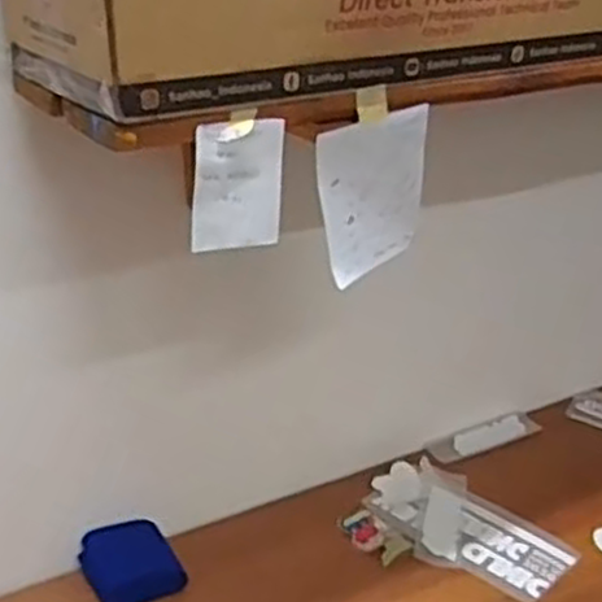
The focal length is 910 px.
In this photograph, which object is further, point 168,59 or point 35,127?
point 35,127

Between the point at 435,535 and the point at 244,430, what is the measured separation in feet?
0.996

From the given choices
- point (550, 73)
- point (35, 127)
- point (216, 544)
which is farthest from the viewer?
point (216, 544)

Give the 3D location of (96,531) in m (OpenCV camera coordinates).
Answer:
(-0.272, 0.306, 1.208)

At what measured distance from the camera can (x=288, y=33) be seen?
0.716 metres

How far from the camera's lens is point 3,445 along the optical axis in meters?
1.128

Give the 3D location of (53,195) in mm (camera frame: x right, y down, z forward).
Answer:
(-288, -123, 1056)

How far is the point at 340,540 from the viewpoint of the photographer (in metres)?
1.250

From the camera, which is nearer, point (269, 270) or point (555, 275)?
point (269, 270)

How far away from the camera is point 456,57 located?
81.2 centimetres

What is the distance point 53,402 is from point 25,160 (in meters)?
0.317

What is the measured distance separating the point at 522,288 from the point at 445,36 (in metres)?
0.828

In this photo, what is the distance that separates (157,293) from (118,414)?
6.70 inches

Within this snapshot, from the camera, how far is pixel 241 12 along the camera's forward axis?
0.691 metres

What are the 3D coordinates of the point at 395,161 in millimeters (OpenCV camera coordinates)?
(84, -125, 822)

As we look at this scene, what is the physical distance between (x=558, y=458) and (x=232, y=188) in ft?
2.950

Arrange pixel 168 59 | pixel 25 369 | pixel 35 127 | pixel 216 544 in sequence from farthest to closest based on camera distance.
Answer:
1. pixel 216 544
2. pixel 25 369
3. pixel 35 127
4. pixel 168 59

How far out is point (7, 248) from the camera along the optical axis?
1059 millimetres

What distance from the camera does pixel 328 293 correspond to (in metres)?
1.308

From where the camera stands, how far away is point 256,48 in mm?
707

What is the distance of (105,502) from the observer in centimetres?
121.9

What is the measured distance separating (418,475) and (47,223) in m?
0.668
